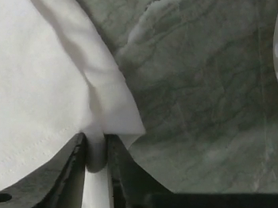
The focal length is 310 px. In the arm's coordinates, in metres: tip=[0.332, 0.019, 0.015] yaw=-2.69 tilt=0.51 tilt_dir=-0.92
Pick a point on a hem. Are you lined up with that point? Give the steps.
Hem: at (109, 113)
Going straight down, the gripper lands at: (96, 141)
Offset right in the picture ≈ 0.006 m
Offset up in the picture ≈ 0.015 m
Picture right, in the arm's axes = (cos(yaw), sin(yaw)) = (cos(-2.69), sin(-2.69)) = (-0.900, -0.436)
Picture up, in the arm's axes = (-sin(yaw), cos(yaw)) = (0.436, -0.900)
Move = offset right · picture right + offset up · picture up = 0.006 · (-0.900, -0.436) + 0.015 · (0.436, -0.900) = (0.001, -0.016) m
Target = tip + move = (0.332, 0.019) + (0.001, -0.016) = (0.333, 0.003) m
Distance to move = √(0.001² + (-0.016)²) = 0.016 m
Lined up (within 0.02 m)? 0.016 < 0.02, so yes
